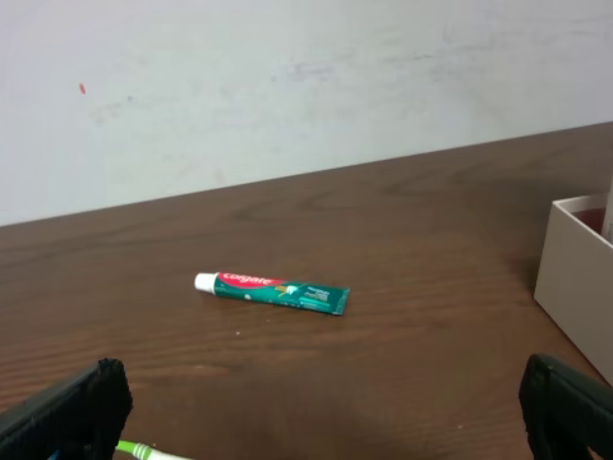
Q1. What distance separates the spot at pixel <507, 364> from the spot at pixel <272, 360>?
1: 0.17 meters
2: 0.50 meters
3: 0.10 meters
4: 0.30 meters
A1. 1

Q2. What distance separates the spot at pixel <572, 345> from the spot at pixel <489, 205>?
1: 0.22 meters
2: 0.36 meters
A2. 1

Q3. What distance separates the spot at pixel <577, 28> from the spot at pixel <488, 168>?
1: 0.12 meters
2: 0.23 meters
A3. 2

Q4. Is it the case that the spot at pixel <272, 360> lies farther from the camera than the spot at pixel <577, 28>?
1: No
2: Yes
A4. 1

Q5. I want to know how far the spot at pixel <582, 171> is from the camera.
1: 0.52 meters
2: 2.32 meters
3: 1.41 meters
4: 0.85 meters
A5. 1

